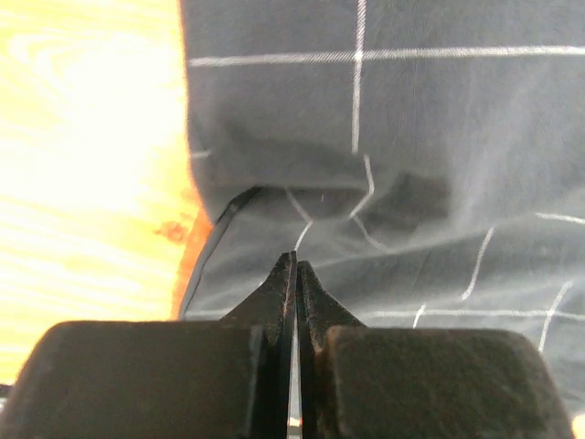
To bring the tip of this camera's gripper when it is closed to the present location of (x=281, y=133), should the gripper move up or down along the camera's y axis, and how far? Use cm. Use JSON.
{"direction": "up", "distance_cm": 4.1}

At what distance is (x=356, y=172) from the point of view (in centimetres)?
10.3

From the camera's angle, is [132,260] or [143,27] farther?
[132,260]

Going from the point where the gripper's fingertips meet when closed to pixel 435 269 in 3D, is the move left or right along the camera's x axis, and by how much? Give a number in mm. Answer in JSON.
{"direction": "right", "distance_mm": 70}

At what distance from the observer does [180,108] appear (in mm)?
154

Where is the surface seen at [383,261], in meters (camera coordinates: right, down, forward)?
(0.043, 0.019, 0.178)

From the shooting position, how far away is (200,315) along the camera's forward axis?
18.4 centimetres

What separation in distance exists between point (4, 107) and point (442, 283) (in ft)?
0.690

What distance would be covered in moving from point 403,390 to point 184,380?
0.063 feet

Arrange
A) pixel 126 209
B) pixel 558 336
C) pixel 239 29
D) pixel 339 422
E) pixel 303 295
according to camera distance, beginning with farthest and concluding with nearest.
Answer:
1. pixel 558 336
2. pixel 126 209
3. pixel 303 295
4. pixel 239 29
5. pixel 339 422

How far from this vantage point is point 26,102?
14.1cm

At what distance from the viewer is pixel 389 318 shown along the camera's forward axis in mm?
196

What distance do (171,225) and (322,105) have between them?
0.381 ft

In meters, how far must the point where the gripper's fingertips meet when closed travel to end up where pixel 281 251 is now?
0.024

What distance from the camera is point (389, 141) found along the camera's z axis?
88 mm

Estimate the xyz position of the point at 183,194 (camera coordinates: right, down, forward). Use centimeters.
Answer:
(-5.4, -1.3, 16.9)

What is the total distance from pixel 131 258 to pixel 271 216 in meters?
0.075

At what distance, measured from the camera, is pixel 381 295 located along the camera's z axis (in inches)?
7.26

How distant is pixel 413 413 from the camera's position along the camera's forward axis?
0.097ft

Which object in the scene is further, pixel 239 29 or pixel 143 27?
pixel 143 27

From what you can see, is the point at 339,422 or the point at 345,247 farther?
the point at 345,247

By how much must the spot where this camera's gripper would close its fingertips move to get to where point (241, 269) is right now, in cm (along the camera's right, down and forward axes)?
(-2.6, 0.4, 2.4)

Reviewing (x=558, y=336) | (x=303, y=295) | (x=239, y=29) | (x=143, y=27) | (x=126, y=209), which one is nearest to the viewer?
(x=239, y=29)

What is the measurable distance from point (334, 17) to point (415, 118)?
29 millimetres

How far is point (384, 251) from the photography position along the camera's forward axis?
17.2cm

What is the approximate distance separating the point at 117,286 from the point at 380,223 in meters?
0.135

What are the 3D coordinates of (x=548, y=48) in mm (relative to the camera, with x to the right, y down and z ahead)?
(58, -40, 81)
